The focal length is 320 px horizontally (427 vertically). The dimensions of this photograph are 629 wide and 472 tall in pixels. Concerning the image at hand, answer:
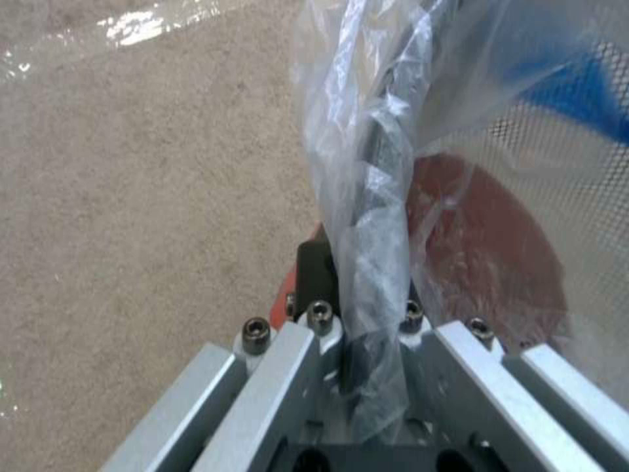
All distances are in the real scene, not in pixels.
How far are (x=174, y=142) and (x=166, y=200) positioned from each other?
6.7cm

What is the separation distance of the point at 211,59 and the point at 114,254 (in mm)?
261

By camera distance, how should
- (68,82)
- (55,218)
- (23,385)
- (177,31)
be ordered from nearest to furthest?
(23,385) → (55,218) → (68,82) → (177,31)

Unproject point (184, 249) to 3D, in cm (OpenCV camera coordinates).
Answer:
(-16.4, 1.5, 40.4)

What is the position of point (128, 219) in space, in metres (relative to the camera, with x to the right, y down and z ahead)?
(-0.231, -0.013, 0.397)

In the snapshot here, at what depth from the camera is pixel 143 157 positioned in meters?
0.424

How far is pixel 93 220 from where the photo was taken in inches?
15.17

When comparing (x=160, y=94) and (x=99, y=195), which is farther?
(x=160, y=94)

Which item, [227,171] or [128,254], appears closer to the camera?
[128,254]

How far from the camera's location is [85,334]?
1.148 feet

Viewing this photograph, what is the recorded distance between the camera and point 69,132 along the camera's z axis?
1.338ft

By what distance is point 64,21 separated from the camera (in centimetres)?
44.8

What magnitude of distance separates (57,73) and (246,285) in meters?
0.332

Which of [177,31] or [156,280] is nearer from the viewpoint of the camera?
[156,280]

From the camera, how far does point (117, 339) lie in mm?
357

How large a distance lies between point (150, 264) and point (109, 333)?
0.233ft

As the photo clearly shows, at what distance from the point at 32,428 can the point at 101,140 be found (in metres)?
0.256

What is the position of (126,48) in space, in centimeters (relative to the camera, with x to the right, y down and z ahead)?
(-27.3, -20.1, 46.2)

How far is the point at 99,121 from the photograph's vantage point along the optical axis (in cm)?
42.2

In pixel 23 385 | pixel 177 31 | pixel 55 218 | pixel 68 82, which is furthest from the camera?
pixel 177 31

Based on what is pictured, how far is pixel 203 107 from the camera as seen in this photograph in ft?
1.540

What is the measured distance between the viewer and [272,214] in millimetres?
452

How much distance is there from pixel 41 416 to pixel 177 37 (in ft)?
1.339
